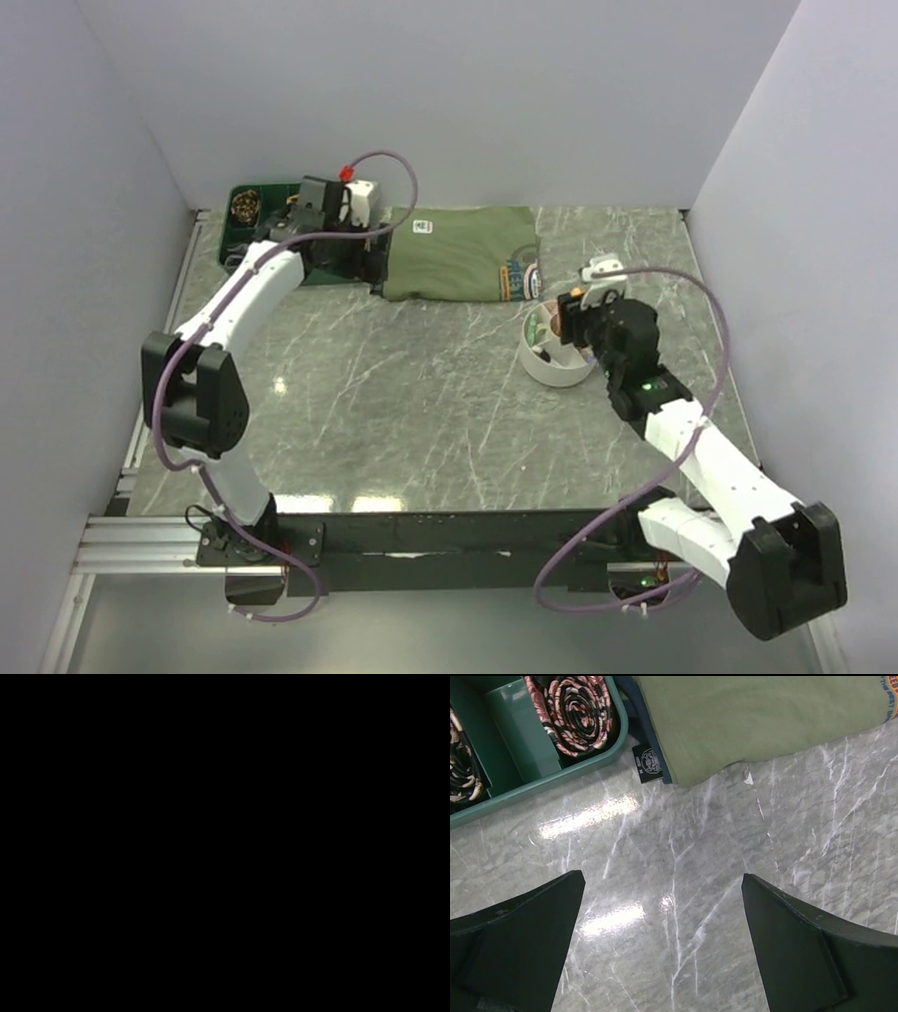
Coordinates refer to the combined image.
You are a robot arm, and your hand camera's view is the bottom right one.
How far is point [895, 855] from me, looking through this camera? Reply in plain English. From where the picture was taken, point [895, 855] is about 13.4 inches away.
i need the depth for point [853, 737]
Reply in plain English. Point [853, 737] appears at a camera distance of 12.4 inches.
How far away does point [674, 897] sit from the point where this was shot? Reply in plain English. Point [674, 897] appears at a camera distance of 12.7 inches.
How much farther into the scene does point [667, 926] lie than point [496, 809]? Reply in plain English. Along the viewing axis, point [667, 926] lies beyond point [496, 809] by 2.6 inches.
How far away from the viewer does point [635, 837] sit? Reply in plain English. The z-distance from the camera to point [635, 837] is 12.2 inches.
what depth is point [720, 933] at
Reply in plain English. Point [720, 933] has a depth from the camera of 13.1 inches.
